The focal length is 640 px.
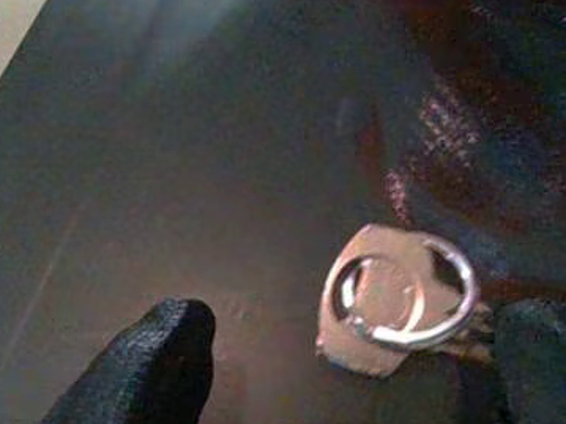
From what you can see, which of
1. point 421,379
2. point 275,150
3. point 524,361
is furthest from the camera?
point 275,150

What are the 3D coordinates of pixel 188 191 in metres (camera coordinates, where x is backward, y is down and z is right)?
(-0.172, -0.005, -0.025)

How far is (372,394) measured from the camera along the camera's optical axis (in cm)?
13.6

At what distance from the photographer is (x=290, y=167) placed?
6.68 inches

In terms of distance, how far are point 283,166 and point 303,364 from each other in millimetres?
55

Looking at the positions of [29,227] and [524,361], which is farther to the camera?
[29,227]

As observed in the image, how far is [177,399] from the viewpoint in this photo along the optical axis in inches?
3.27

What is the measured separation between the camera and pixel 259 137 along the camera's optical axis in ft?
0.58

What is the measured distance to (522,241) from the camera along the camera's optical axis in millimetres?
146

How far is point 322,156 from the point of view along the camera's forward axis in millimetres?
169

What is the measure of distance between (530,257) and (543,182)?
0.02 m

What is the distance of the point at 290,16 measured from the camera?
195 millimetres

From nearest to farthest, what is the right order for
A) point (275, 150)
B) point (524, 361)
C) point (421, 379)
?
point (524, 361) < point (421, 379) < point (275, 150)

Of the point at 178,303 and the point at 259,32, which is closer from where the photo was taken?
the point at 178,303

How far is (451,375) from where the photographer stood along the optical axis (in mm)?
135

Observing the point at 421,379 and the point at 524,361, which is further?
the point at 421,379

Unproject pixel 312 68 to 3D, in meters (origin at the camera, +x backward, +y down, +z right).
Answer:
(-0.184, -0.040, 0.009)

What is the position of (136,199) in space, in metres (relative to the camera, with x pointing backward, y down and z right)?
(-0.174, -0.003, -0.040)

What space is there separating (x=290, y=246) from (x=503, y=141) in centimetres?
6.0

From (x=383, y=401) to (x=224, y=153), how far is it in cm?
7.9

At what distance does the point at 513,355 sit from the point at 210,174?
0.10m

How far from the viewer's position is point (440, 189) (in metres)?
0.16

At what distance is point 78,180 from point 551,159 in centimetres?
12.5
